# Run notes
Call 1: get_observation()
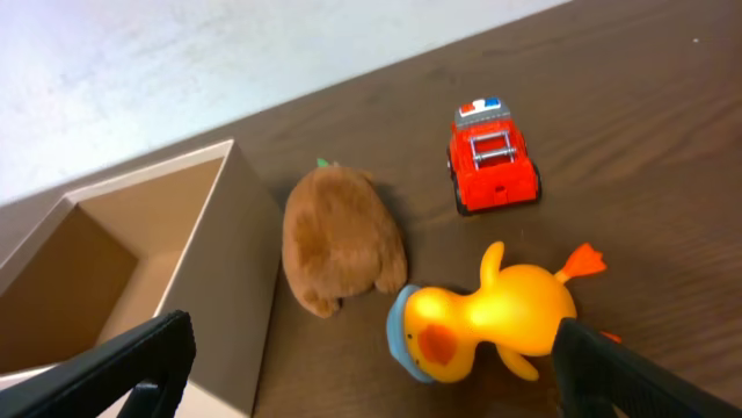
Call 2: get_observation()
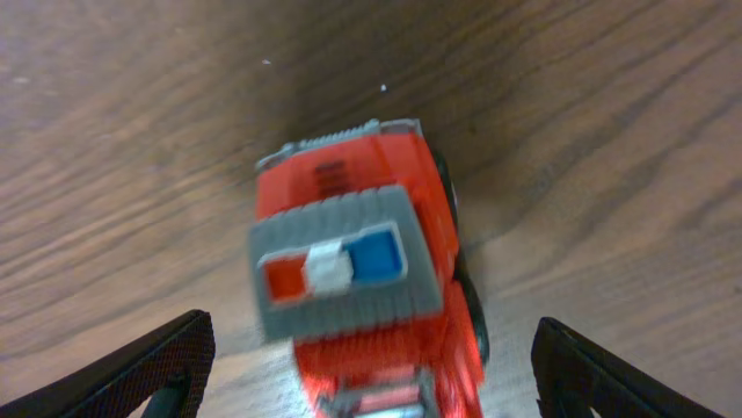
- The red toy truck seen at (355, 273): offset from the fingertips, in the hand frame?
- left by 0.002 meters, up by 0.026 meters, back by 0.007 meters
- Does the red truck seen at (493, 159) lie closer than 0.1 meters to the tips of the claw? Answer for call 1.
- no
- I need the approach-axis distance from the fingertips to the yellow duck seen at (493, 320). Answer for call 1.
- 0.085 meters
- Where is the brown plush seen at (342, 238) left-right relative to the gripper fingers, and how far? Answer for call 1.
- left by 0.017 meters
